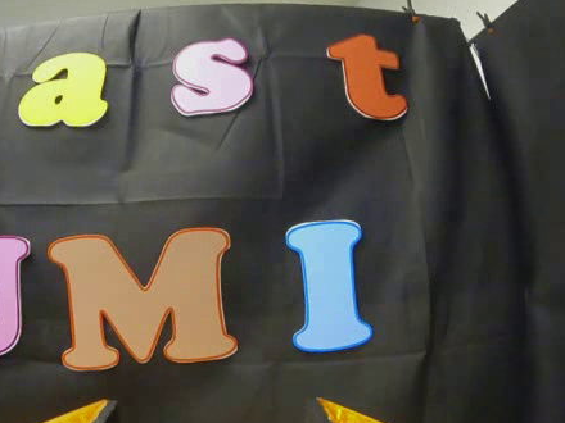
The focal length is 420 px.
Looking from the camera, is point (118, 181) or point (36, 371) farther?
point (118, 181)

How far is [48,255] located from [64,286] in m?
0.080

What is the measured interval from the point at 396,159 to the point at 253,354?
546 mm

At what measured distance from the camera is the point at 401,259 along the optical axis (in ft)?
2.642

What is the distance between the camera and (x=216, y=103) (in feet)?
2.992

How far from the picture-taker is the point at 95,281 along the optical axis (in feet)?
2.363

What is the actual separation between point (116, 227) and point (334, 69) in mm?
666

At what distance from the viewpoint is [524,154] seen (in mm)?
897

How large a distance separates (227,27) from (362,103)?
431mm

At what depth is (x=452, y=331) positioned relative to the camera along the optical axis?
0.768m

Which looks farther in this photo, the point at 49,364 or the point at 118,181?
the point at 118,181

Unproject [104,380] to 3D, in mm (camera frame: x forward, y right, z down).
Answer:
(669, -318, 350)

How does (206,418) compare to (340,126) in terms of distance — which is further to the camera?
(340,126)

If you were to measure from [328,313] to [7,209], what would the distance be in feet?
2.265

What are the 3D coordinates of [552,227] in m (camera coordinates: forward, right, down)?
(0.798, 0.604, 0.021)

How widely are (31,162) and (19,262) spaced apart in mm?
257

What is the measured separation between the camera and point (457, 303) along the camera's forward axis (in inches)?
31.02

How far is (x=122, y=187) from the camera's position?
0.799m

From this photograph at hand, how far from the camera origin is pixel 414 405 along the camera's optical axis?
71.5 cm

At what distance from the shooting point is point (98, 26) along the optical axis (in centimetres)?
100.5

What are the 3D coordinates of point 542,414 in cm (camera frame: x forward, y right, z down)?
(68.7, 59.6, 46.3)
